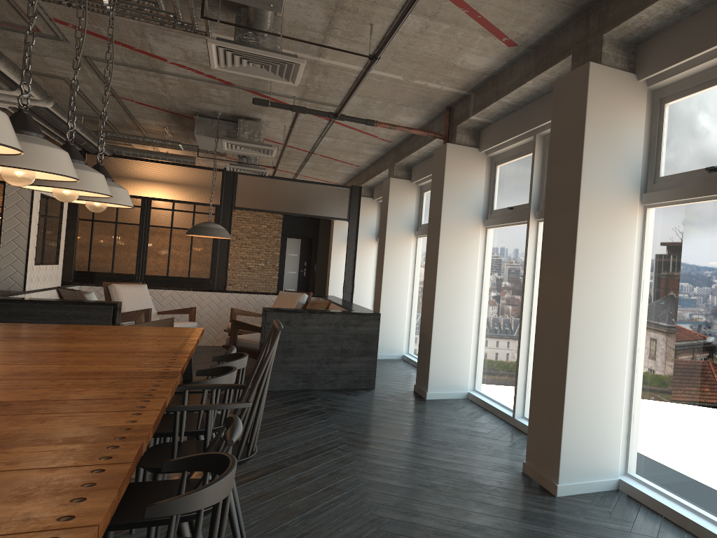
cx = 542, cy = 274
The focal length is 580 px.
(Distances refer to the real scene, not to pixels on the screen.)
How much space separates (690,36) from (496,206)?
3.26 metres

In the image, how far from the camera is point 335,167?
1052 cm

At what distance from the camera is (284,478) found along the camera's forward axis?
3.51 meters

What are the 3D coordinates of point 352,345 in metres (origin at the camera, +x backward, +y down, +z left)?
(-6.25, 0.75, 2.04)

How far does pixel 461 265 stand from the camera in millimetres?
6165

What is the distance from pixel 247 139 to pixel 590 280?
570 centimetres

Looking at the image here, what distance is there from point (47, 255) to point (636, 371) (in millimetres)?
6781

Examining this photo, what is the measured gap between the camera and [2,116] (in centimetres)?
161

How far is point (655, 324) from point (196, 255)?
9299 millimetres

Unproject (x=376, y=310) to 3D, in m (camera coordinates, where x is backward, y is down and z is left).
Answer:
(-8.75, 0.54, 2.51)

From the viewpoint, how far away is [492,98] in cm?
529

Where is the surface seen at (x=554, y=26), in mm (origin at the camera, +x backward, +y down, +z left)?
(-4110, -1753, -77)

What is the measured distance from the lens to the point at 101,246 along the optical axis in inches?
373

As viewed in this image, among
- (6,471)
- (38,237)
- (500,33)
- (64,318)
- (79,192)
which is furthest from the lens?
(38,237)

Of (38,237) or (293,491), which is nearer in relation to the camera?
(293,491)

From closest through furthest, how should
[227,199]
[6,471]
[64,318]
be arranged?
[6,471], [64,318], [227,199]

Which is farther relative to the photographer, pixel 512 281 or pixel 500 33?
pixel 512 281

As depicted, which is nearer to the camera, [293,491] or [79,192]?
[79,192]

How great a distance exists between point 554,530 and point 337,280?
1165 cm

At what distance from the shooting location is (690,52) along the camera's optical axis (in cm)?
332

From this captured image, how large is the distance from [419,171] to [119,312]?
13.5 ft

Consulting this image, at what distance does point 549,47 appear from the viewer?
4333 mm

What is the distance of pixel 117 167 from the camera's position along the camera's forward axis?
342 inches
